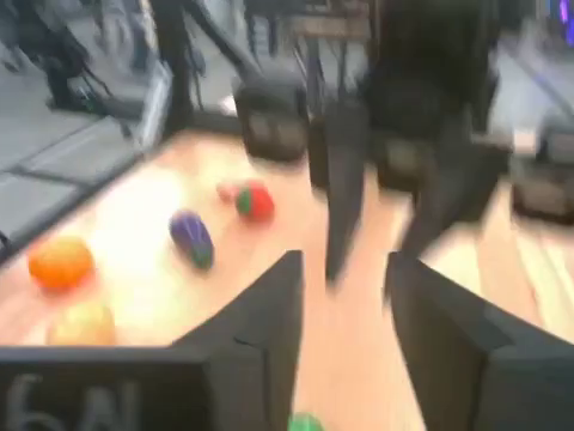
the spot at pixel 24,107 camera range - 301 centimetres.
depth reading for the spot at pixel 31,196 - 198 centimetres.
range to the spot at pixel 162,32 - 62 centimetres.
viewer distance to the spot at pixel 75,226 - 46 centimetres.
